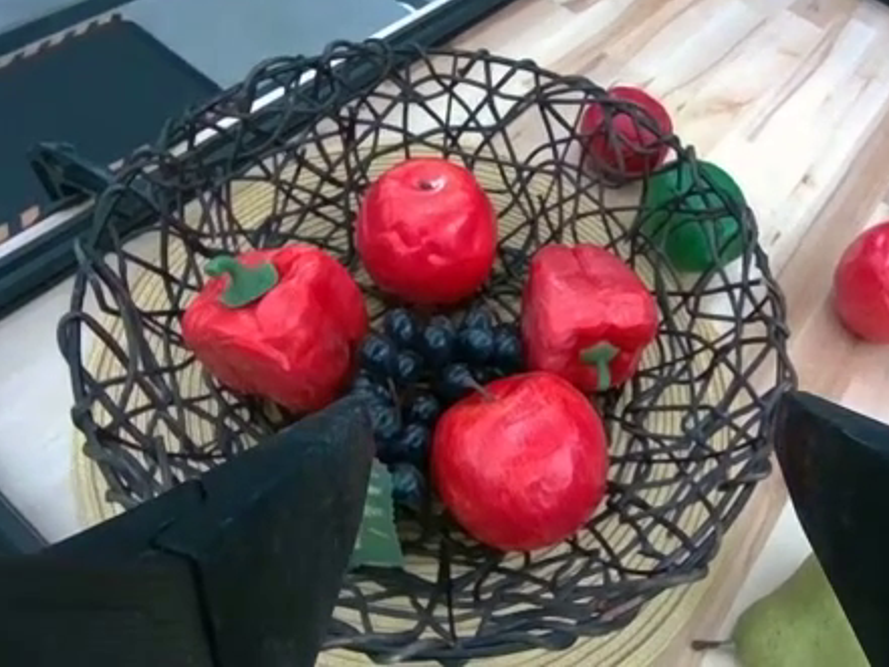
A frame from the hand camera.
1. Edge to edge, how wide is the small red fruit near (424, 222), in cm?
approximately 7.4 centimetres
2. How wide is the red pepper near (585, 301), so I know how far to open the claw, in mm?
approximately 68 millimetres
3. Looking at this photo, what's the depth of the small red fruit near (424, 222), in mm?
approximately 340 millimetres
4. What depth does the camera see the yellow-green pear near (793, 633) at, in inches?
approximately 11.8 inches
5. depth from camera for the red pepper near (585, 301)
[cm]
approximately 33.3 centimetres
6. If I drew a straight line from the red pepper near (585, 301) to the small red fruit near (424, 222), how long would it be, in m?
approximately 0.093 metres
